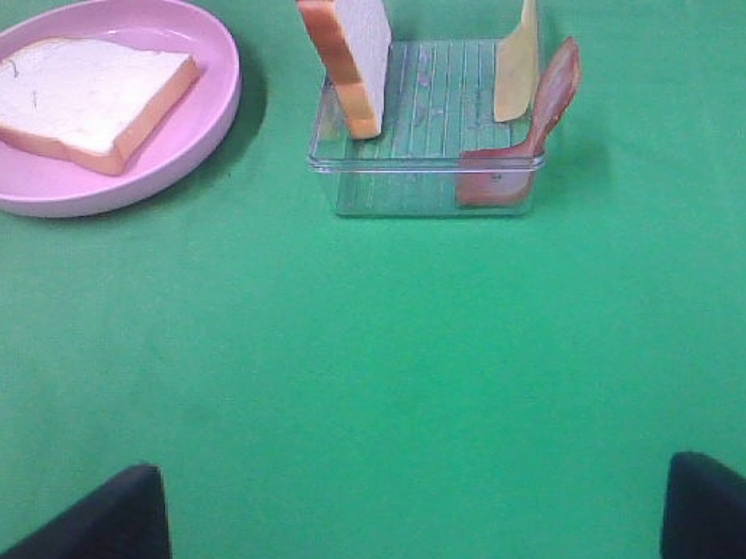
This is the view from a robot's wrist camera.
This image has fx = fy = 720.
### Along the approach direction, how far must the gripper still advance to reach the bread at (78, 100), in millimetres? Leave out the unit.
397

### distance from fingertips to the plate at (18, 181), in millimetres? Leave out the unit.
444

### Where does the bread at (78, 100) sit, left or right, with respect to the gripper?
left

